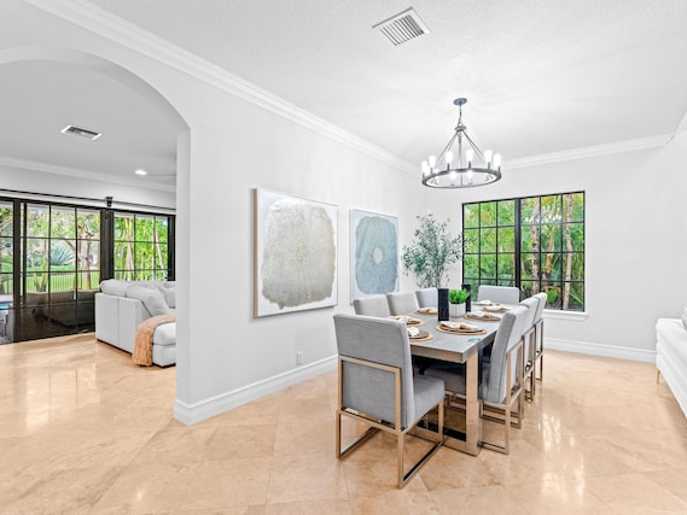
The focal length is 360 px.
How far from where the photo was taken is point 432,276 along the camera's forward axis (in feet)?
18.6

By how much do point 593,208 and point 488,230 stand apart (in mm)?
1350

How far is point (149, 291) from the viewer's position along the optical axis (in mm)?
4717

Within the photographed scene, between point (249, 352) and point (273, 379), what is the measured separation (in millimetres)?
398

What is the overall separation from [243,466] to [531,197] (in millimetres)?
4932

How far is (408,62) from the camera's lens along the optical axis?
2.70 metres

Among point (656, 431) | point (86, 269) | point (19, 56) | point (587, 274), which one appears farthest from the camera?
point (86, 269)

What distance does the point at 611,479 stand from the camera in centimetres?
206

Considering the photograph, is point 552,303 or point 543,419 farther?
point 552,303

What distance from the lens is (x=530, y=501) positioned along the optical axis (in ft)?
6.14

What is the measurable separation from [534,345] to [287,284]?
228 cm

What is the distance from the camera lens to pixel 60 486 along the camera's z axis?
1987mm

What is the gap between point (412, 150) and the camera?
4.87 metres

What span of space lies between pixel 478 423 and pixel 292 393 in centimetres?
165

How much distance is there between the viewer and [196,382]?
2.74 meters

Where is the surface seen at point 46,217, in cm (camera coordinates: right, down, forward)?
(-462, -62, 564)

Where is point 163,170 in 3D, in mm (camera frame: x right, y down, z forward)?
(-2927, -1412, 5901)

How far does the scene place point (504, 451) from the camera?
7.60ft

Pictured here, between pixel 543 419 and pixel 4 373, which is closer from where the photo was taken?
pixel 543 419

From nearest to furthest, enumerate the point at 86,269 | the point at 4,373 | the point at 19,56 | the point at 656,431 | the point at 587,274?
1. the point at 19,56
2. the point at 656,431
3. the point at 4,373
4. the point at 587,274
5. the point at 86,269

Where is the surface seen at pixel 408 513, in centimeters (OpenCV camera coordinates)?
(32, 125, 178)

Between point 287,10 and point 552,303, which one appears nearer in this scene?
point 287,10

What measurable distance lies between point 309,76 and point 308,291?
1.95 m
